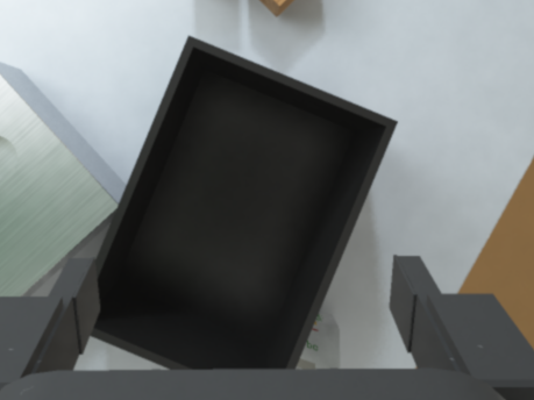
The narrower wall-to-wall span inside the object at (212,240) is 142mm.
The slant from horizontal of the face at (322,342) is 49°.
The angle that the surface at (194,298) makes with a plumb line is 90°.
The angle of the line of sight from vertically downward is 6°.
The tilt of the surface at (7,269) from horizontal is 0°.
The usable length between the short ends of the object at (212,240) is 203mm.
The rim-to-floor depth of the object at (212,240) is 114mm.
